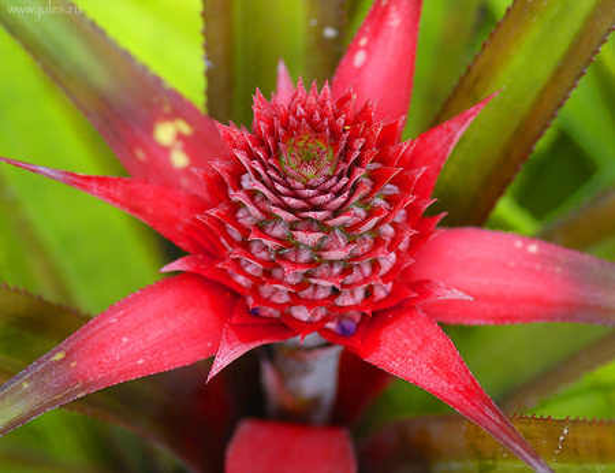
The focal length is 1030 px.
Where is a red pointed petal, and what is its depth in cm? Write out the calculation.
Pixel: (436, 148)
Edges: (413, 193), (492, 95)
Size in the image = √((492 − 413)² + (193 − 95)²) = 126 px
Real size ≈ 4.0 cm
Distance from the camera = focal length × real size / size in the image = 1030 × 4.0 / 126 = 32.7 cm
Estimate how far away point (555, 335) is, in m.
0.410
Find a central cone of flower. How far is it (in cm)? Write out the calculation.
Pixel: (316, 212)
Edges: (299, 84), (327, 327)
Size in the image = √((327 − 299)² + (327 − 84)²) = 245 px
Real size ≈ 7.3 cm
Distance from the camera = focal length × real size / size in the image = 1030 × 7.3 / 245 = 30.7 cm
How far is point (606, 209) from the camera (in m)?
0.409
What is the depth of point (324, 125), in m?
0.302
